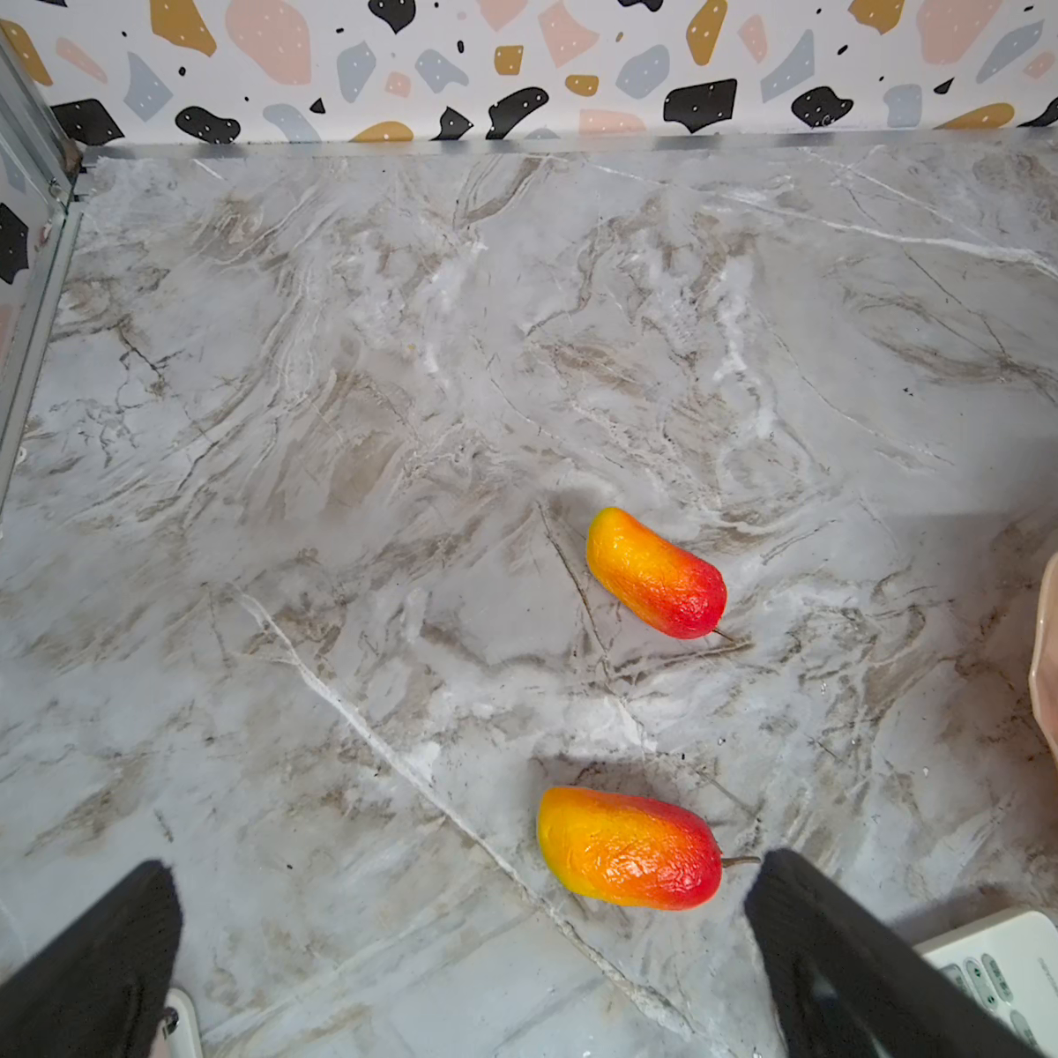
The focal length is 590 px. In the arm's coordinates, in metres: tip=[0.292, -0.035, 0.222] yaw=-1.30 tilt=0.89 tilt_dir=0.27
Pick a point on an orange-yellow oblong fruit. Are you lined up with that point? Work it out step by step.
Orange-yellow oblong fruit: at (659, 578)
Where the gripper would land if lowered straight down: (461, 861)
Gap right in the image ≈ 0.101 m
Gap up in the image ≈ 0.119 m
Image right, in the arm's axes = (cos(yaw), sin(yaw)) = (cos(-1.30), sin(-1.30)) = (0.267, -0.964)
Image up, in the arm's axes = (-sin(yaw), cos(yaw)) = (0.964, 0.267)
Move = gap right × image right + gap up × image up = 0.101 × (0.267, -0.964) + 0.119 × (0.964, 0.267) = (0.142, -0.066) m
New position = tip + move = (0.292, -0.035) + (0.142, -0.066) = (0.434, -0.101) m
Length of the move = √(0.142² + (-0.066)²) = 0.157 m
Lined up (within 0.02 m)? 0.157 ≥ 0.02, so no
